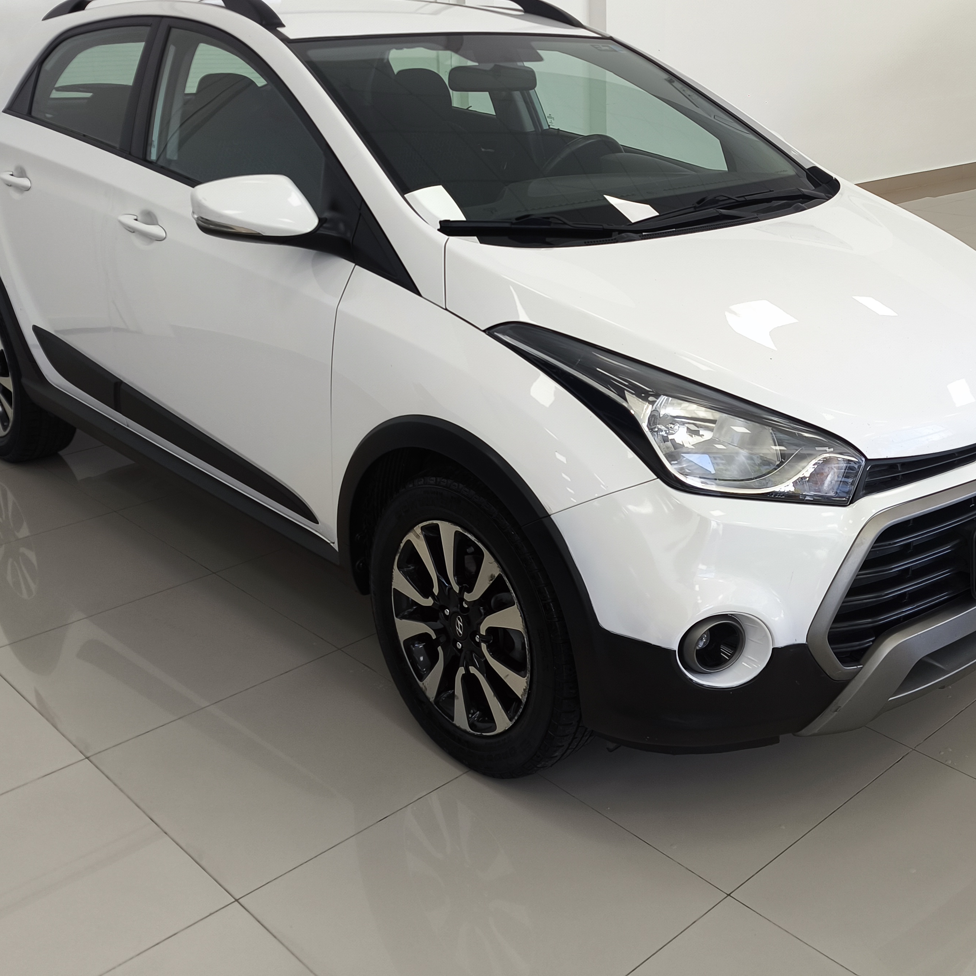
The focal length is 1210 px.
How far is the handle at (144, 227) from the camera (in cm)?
297.4
